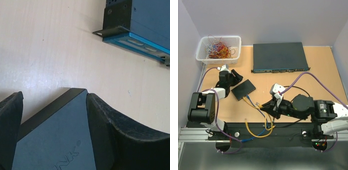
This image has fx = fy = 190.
Are the gripper fingertips closer than 0.047 m to the box at (x=56, y=151)? (Y/N)

N

